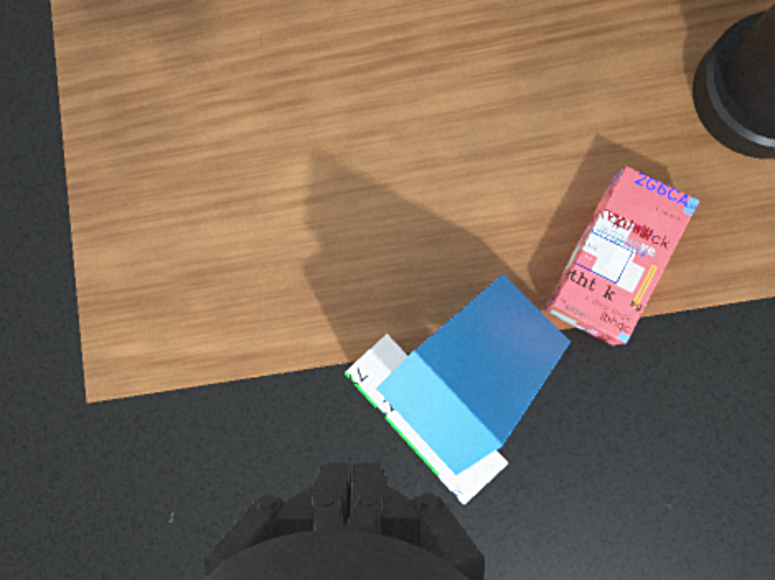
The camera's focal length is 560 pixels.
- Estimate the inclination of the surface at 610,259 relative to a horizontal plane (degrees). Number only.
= 0
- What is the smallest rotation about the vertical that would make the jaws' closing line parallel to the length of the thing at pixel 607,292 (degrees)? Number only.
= 60
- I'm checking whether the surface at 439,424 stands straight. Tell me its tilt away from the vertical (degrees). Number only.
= 48
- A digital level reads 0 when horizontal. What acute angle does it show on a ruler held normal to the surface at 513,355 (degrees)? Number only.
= 42
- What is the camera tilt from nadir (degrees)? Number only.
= 9
